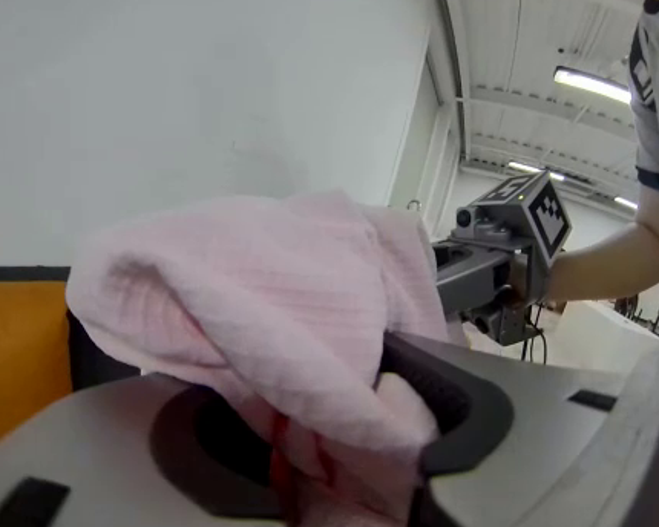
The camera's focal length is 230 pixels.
Of the two, point x=477, y=112 and point x=356, y=163, the one nearest the camera is point x=356, y=163.
Taking point x=166, y=42 as the reference, point x=397, y=69 is farther away by 25.9 inches.
A straight line from point x=138, y=81 to point x=166, y=42 would be 3.9 inches long.
The photo places point x=138, y=81 at a depth of 10.4 inches.
The distance between the camera and point x=143, y=173 comes out to 13.7 inches.
